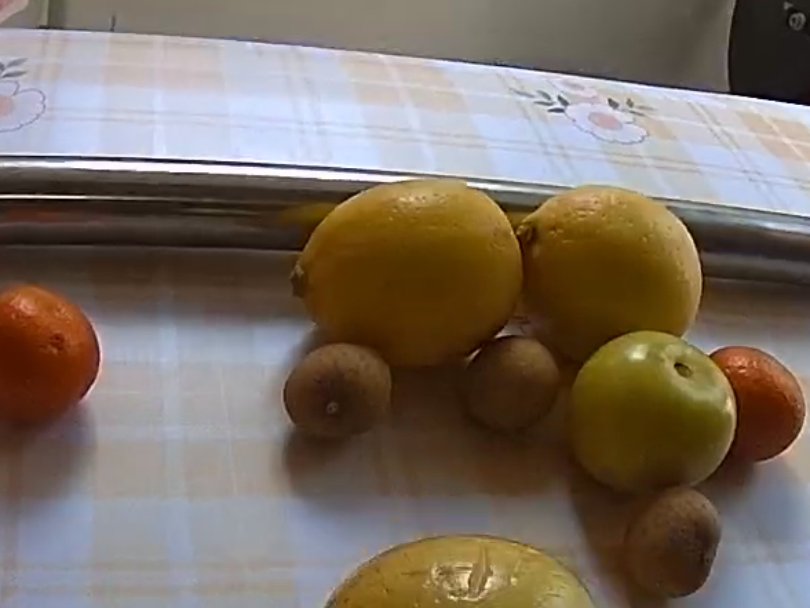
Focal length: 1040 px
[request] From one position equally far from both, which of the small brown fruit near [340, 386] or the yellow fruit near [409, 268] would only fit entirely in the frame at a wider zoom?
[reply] the yellow fruit
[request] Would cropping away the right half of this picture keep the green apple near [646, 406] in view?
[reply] no
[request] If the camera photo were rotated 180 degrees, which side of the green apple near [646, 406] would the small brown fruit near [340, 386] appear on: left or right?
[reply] right
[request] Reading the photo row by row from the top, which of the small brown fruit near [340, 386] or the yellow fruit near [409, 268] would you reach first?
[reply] the yellow fruit
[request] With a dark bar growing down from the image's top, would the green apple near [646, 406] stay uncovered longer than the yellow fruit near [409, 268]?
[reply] yes
